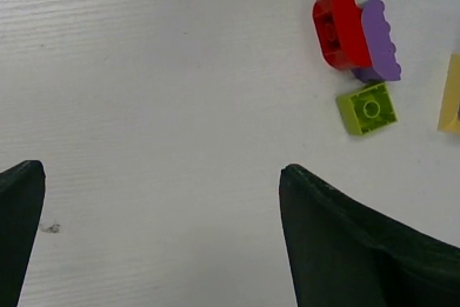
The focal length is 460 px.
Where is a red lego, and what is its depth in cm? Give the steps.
Location: (338, 24)
Edges: (318, 34), (360, 23)
Size in pixels = sqrt((360 - 318)**2 + (34 - 23)**2) = 43 px
Real size ~ 3.2 cm
Distance from the camera = focal length * real size / size in pixels = 460 * 3.2 / 43 = 34.2 cm
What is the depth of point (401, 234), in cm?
8.8
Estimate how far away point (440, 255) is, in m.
0.075
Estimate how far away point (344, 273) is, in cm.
9.1
